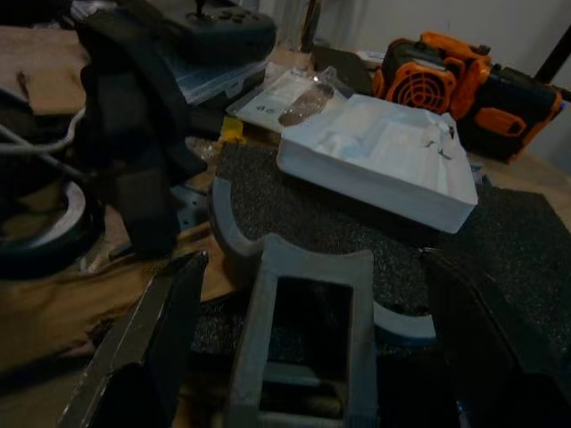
<question>Depth of the white box seen at (384,160) from the viewer? Report lengths in centimeters. Answer in a sentence.</question>
<answer>The camera's distance to the white box seen at (384,160) comes out to 19.9 cm.</answer>
<question>The point at (166,190) is less than 33 cm from camera, true? Write 1 for yes and 0 for no.</question>
<answer>1</answer>
<question>The point at (328,212) closer than the point at (498,378)? Write 1 for yes and 0 for no.</question>
<answer>0</answer>
<question>For the log: distance between the point at (490,294) and the white box seen at (384,160)? Report lengths in centimeters. Answer in a sentence.</question>
<answer>The distance from the point at (490,294) to the white box seen at (384,160) is 12.9 cm.</answer>
